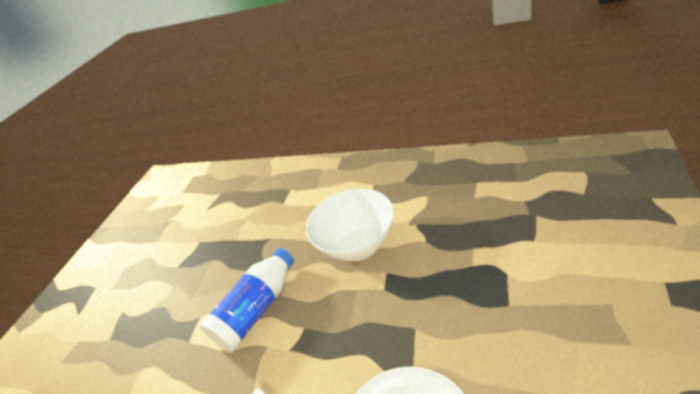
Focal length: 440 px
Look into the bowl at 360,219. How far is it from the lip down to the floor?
~2.1 inches.

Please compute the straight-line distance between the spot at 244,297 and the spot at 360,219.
~7.9 inches.

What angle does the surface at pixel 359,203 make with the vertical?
~27°.

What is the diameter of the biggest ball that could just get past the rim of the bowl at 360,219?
~4.7 inches.

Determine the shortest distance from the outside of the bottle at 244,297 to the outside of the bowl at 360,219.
~1.4 inches.

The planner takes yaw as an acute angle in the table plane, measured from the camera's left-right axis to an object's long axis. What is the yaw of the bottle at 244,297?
~57°.

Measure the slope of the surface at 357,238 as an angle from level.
~0°.

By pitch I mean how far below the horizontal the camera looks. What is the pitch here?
~39°.

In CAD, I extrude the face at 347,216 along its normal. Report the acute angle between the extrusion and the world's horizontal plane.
~35°.

